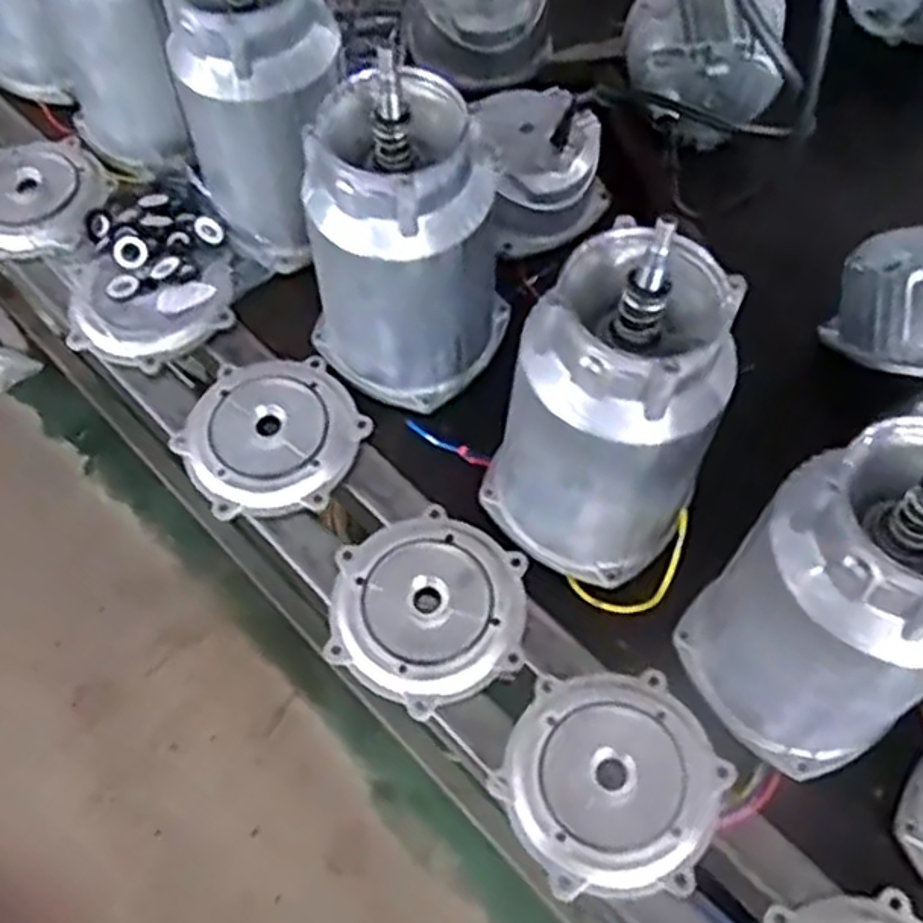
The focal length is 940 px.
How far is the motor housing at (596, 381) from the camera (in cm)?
56.1
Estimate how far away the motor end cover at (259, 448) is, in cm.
68.2
